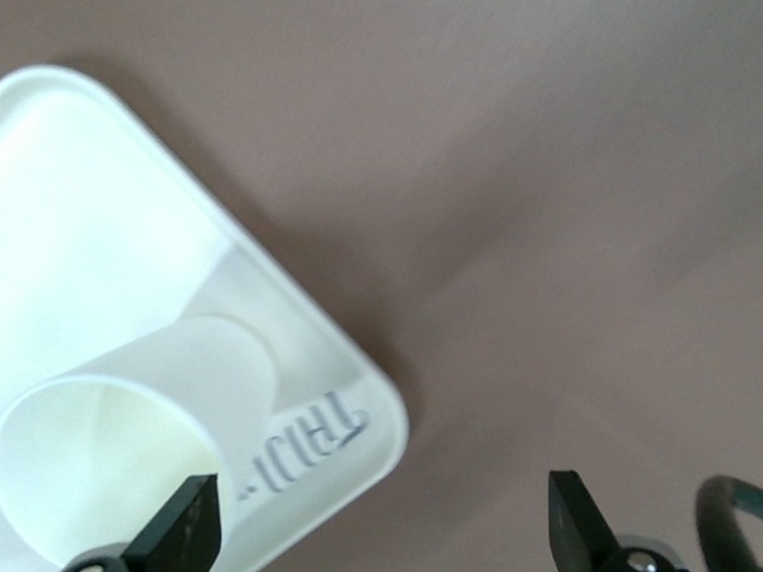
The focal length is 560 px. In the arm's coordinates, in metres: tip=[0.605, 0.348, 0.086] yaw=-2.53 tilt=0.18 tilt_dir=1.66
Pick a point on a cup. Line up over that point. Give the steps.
Cup: pixel (94, 448)
Where the gripper would land: (411, 361)
Error right in the picture ~ -0.108 m
Error up in the picture ~ -0.009 m
Picture right, in the arm's axes = (cos(yaw), sin(yaw)) = (cos(-2.53), sin(-2.53)) = (-0.819, -0.574)
Picture up, in the arm's axes = (-sin(yaw), cos(yaw)) = (0.574, -0.819)
Move = error right * picture right + error up * picture up = -0.108 * (-0.819, -0.574) + (-0.009) * (0.574, -0.819) = (0.083, 0.069) m
New position = tip + move = (0.605, 0.348) + (0.083, 0.069) = (0.688, 0.417) m
Length of the move = sqrt(0.083**2 + 0.069**2) = 0.108 m
Lined up before moving (within 0.02 m)? 0.108 >= 0.02, so no
